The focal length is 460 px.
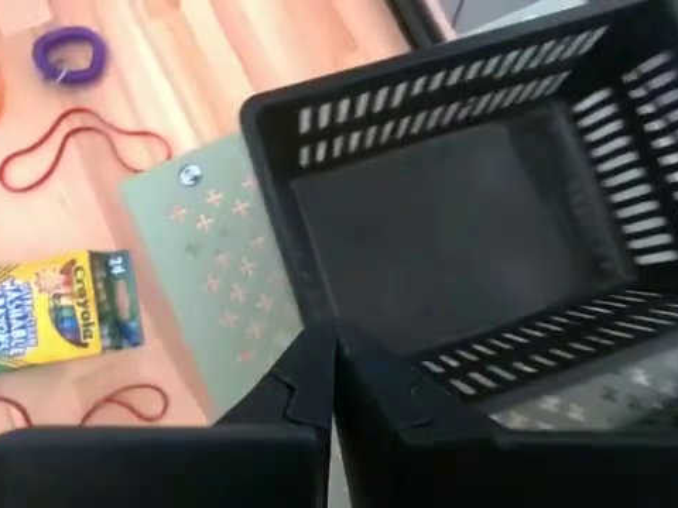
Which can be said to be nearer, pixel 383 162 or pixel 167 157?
pixel 383 162

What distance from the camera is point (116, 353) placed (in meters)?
0.311

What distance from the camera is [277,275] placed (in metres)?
0.184

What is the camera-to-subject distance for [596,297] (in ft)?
0.653

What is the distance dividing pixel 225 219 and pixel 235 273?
2.3 centimetres

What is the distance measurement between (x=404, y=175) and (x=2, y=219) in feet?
0.981

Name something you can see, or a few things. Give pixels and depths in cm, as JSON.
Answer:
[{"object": "crayon box", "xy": [45, 313], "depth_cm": 28.6}]

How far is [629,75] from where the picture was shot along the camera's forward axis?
18.3cm

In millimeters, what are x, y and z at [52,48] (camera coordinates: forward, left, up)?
(337, 224, 162)

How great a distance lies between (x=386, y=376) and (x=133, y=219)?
144mm

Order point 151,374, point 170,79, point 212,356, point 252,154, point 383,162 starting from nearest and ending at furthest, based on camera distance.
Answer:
point 252,154, point 212,356, point 383,162, point 151,374, point 170,79

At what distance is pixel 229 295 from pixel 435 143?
108 mm

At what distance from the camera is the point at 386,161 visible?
19.7 cm

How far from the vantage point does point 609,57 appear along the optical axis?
0.182 meters

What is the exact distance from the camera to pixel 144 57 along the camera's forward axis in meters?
0.347

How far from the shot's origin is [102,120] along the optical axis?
333mm

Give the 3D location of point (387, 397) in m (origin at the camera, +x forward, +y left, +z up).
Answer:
(0.068, -0.007, -0.021)

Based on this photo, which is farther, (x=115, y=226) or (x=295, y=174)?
(x=115, y=226)
